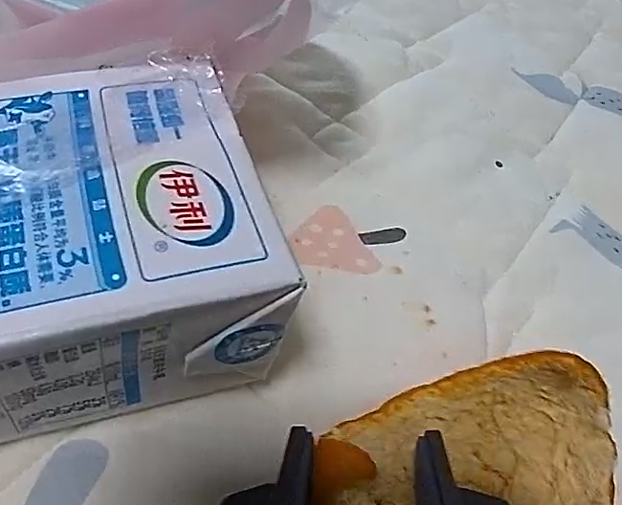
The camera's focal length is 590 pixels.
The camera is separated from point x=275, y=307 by 0.101 m.
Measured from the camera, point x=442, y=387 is 0.120 m away.
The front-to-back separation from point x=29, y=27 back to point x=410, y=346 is 0.031 m.
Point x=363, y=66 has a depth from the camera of 0.216 m.
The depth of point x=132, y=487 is 0.108 m.
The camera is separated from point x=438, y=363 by 0.145 m.
